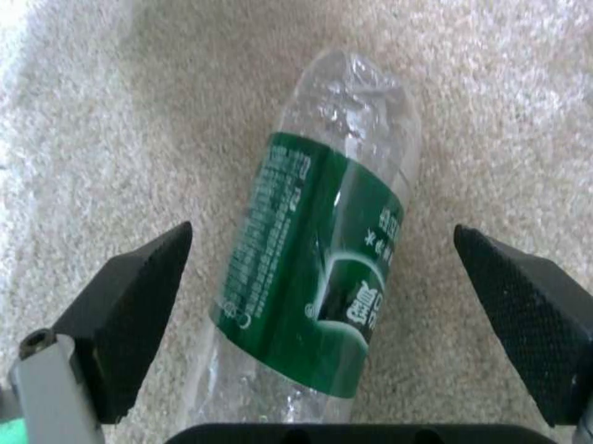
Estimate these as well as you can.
<question>So how far away from us is pixel <205, 407> in this picture?</question>
<answer>10.1 cm.</answer>
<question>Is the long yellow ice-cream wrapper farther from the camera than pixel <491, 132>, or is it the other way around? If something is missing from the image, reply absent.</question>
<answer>absent</answer>
<question>Determine whether pixel <145, 221> or pixel <395, 173> is closer to the camera.</question>
<answer>Pixel <395, 173>.</answer>
